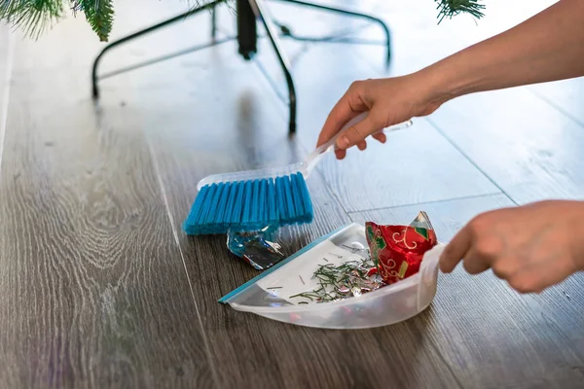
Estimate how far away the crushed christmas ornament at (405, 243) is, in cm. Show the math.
Edge pixels: (370, 254), (436, 237)
Real size: about 7.6 cm
Size in pixels = sqrt((436 - 370)^2 + (254 - 237)^2) = 68 px
Focal length: about 710 px
Distance from the camera = focal length * real size / size in pixels = 710 * 7.6 / 68 = 79.4 cm
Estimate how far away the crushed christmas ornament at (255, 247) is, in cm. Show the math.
Edge pixels: (226, 247), (281, 247)
Real size: about 7.1 cm
Size in pixels = 281 - 226 = 55 px
Distance from the camera = focal length * real size / size in pixels = 710 * 7.1 / 55 = 91.7 cm
